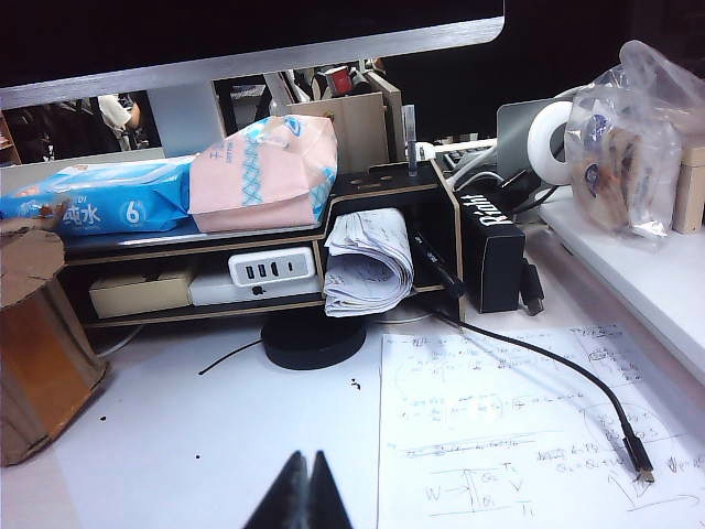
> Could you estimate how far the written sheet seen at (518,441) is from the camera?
~341 millimeters
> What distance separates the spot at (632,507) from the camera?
~285 millimeters
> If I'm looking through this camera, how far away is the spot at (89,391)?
~429 millimeters
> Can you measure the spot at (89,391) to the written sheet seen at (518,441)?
~348 millimeters
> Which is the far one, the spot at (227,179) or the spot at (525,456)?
the spot at (227,179)
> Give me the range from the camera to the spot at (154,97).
~547 millimeters
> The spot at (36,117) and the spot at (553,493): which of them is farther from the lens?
the spot at (36,117)
